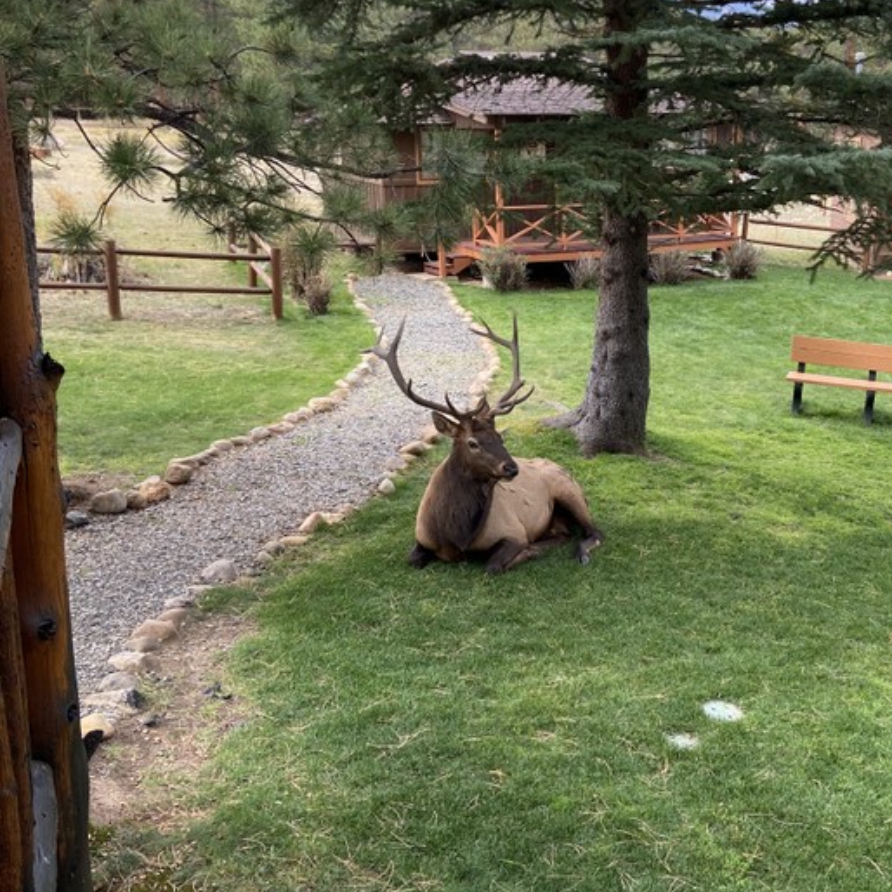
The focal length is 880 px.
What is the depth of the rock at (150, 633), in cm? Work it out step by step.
Edges: (130, 647), (172, 622)
Actual span ≈ 25.0 cm
Span in the image = √((172 − 130)² + (647 − 622)²) = 49 px
Distance = focal length × actual span / span in the image = 880 × 25.0 / 49 = 449.0 cm
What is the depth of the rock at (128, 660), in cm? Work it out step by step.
Edges: (107, 661), (154, 663)
Actual span ≈ 22.1 cm
Span in the image = √((154 − 107)² + (663 − 661)²) = 47 px
Distance = focal length × actual span / span in the image = 880 × 22.1 / 47 = 413.8 cm
